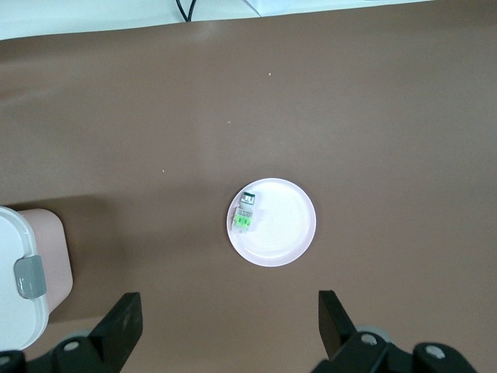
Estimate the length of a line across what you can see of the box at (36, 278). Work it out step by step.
Real size ≈ 22.6 cm
Opposite edges: (36, 209), (36, 339)
Size in the image = 339 − 209 = 130 px
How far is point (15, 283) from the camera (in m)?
0.468
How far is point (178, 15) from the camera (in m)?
0.600
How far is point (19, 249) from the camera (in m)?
0.465
